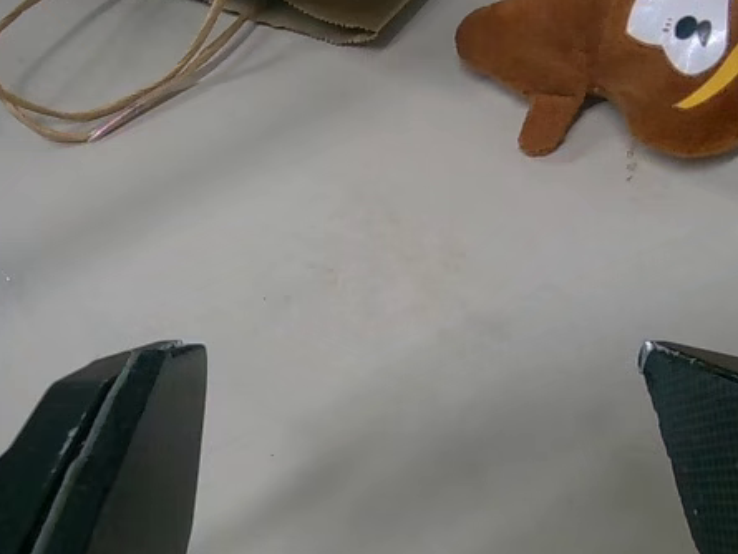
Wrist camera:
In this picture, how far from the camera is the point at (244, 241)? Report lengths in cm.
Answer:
21.0 centimetres
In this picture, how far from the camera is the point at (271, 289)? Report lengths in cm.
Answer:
19.9 centimetres
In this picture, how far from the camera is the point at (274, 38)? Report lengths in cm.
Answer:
26.7 centimetres
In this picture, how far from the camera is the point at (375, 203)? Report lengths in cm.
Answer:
21.1 centimetres
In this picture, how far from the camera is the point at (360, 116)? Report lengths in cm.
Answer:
23.3 centimetres
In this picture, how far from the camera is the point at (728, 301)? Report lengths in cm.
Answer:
16.8 centimetres
